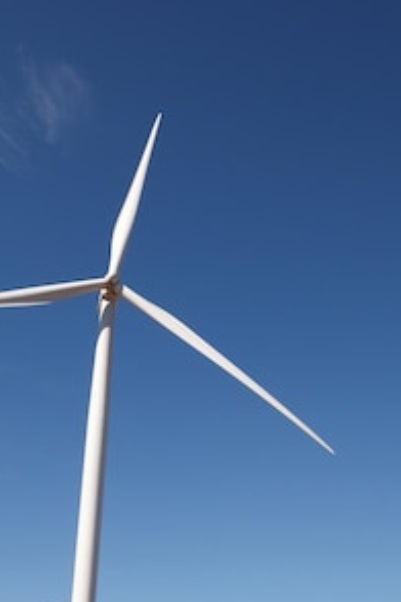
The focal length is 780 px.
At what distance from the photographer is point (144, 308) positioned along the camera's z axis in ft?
107

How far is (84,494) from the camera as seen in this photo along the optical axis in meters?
25.3

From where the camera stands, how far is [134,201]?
34.7 metres

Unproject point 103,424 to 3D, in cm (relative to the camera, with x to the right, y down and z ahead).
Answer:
(-343, 435, 2690)

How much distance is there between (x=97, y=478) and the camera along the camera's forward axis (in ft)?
83.8

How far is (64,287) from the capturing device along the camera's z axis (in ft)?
103

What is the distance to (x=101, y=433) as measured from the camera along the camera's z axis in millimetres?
26623

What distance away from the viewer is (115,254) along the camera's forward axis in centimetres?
3309

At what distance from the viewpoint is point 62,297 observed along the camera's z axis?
32.2m

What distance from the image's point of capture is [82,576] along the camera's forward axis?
2370 centimetres
